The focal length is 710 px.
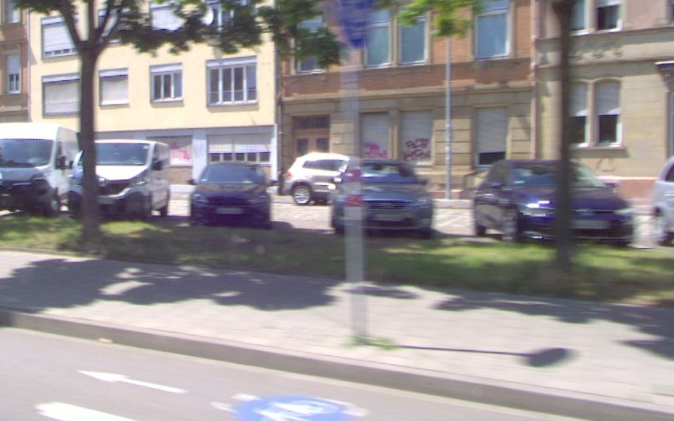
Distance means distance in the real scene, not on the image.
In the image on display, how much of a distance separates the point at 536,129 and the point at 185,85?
14.1 meters

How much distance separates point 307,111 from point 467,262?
18692 millimetres

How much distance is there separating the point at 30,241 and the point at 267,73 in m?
18.1

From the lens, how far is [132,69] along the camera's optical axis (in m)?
30.8

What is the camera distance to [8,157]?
59.3 ft

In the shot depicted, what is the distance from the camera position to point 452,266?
9672 mm

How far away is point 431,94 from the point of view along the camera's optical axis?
1022 inches

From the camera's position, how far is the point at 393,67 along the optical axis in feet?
86.7

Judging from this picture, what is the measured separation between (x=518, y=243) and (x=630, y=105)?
13798 millimetres

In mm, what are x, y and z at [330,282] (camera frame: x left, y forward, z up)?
(108, 8573, -812)

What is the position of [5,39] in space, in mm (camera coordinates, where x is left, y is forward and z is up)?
(16813, 33608, 8346)

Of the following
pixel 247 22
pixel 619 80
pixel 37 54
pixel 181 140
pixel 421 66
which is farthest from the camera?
pixel 37 54

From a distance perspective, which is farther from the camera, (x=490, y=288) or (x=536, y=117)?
(x=536, y=117)

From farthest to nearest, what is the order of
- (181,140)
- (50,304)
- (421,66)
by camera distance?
(181,140) → (421,66) → (50,304)

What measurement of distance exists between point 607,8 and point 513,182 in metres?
14.2

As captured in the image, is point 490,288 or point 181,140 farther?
point 181,140

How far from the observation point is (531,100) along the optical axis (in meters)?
24.9

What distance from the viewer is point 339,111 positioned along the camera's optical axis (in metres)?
27.3

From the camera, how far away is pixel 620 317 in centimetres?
710

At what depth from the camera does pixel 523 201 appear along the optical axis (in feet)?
38.7

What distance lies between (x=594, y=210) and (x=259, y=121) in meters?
18.8

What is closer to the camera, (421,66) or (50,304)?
(50,304)

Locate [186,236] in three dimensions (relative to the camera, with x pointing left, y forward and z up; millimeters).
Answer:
(2722, 12659, -473)
